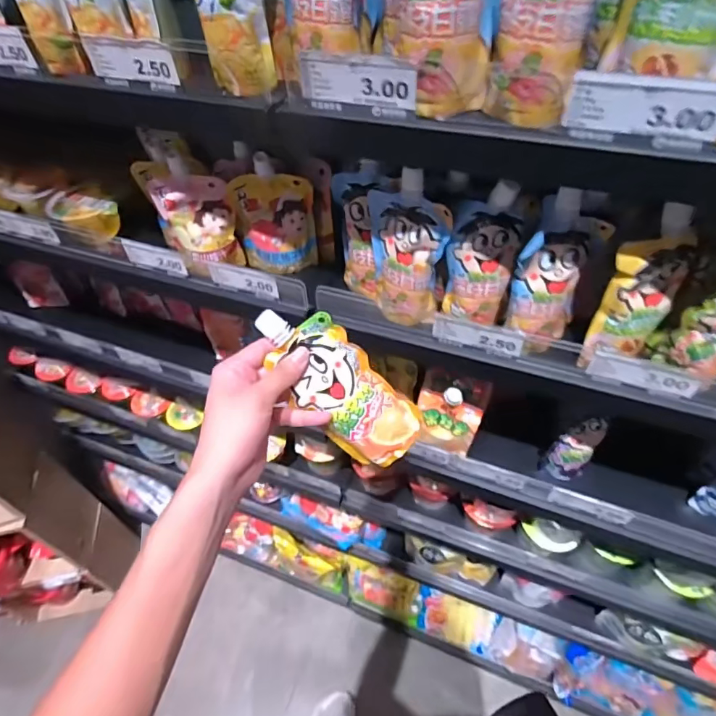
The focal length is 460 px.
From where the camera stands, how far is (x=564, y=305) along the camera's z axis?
1.453 feet

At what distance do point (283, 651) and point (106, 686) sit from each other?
140.6cm

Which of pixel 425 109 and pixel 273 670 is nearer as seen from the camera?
pixel 425 109

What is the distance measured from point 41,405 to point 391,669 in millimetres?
1299

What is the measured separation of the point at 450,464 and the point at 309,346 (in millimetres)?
379

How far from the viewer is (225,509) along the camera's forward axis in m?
0.355

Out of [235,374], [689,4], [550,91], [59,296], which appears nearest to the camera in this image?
[689,4]

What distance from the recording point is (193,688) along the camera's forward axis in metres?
1.407

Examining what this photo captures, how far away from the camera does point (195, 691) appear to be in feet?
4.610

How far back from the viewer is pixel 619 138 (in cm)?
30.1

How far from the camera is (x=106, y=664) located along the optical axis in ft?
1.030

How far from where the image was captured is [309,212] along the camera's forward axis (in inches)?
21.16

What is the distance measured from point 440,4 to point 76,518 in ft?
4.783

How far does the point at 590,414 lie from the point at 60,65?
683 millimetres

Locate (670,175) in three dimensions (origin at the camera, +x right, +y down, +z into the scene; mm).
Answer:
(244, -143, 362)

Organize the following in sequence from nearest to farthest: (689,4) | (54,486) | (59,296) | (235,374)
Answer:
1. (689,4)
2. (235,374)
3. (59,296)
4. (54,486)

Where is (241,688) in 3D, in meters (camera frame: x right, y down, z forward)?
(-0.358, 1.015, 1.429)

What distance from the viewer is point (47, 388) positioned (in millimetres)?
1145

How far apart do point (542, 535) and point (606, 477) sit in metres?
0.185

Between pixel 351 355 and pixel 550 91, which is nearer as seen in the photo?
pixel 550 91

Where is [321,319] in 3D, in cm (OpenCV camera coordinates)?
(-3.0, -3.1, 38.4)

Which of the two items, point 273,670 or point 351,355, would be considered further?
point 273,670

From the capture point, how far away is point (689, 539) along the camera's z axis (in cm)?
60.3
